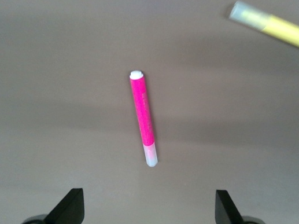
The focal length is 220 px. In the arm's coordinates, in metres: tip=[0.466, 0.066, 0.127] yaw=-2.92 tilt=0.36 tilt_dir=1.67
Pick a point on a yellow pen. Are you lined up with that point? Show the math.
Yellow pen: at (290, 30)
Spot straight below the gripper: (161, 115)
Gap right in the image: about 0.129 m
Gap up in the image: about 0.100 m
Image right, in the arm's axes = (cos(yaw), sin(yaw)) = (cos(-2.92), sin(-2.92)) = (-0.976, -0.220)
Image up, in the arm's axes = (-sin(yaw), cos(yaw)) = (0.220, -0.976)
Move = gap right * image right + gap up * image up = 0.129 * (-0.976, -0.220) + 0.100 * (0.220, -0.976) = (-0.104, -0.126) m
Target = tip + move = (0.466, 0.066) + (-0.104, -0.126) = (0.362, -0.060) m
Distance to move = sqrt((-0.104)^2 + (-0.126)^2) = 0.163 m
Lined up (within 0.02 m)? 0.163 >= 0.02, so no
